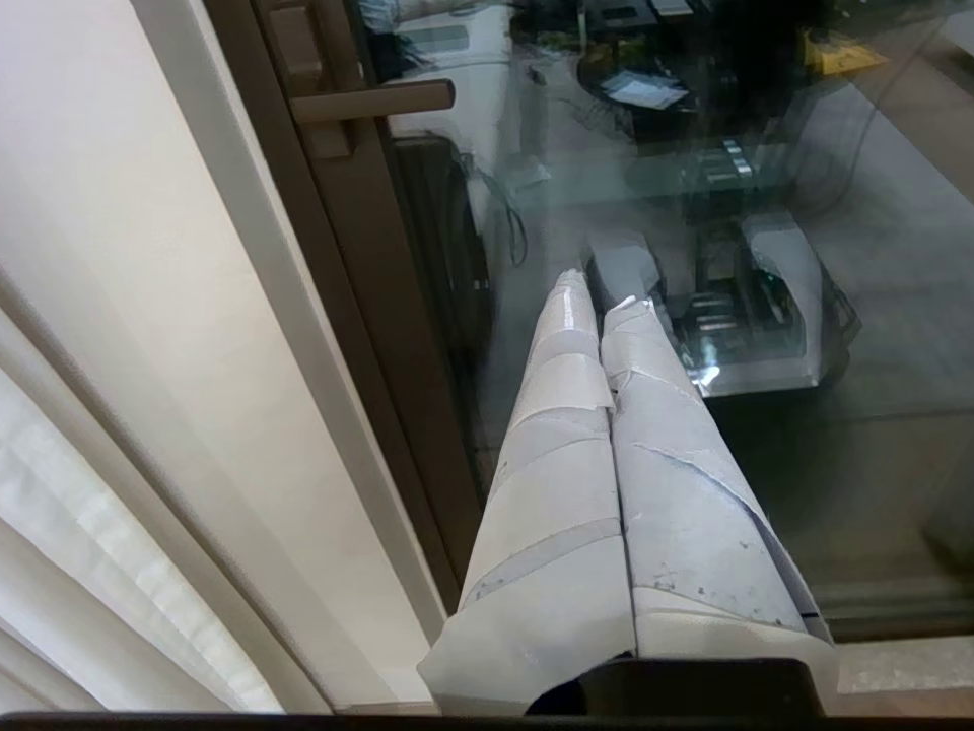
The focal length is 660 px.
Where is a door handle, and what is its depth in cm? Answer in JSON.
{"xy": [372, 101], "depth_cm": 46.4}
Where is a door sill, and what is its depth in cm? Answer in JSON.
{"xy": [935, 660], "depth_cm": 111.7}
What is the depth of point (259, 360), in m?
0.532
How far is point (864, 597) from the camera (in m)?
1.140
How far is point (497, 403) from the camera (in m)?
0.770
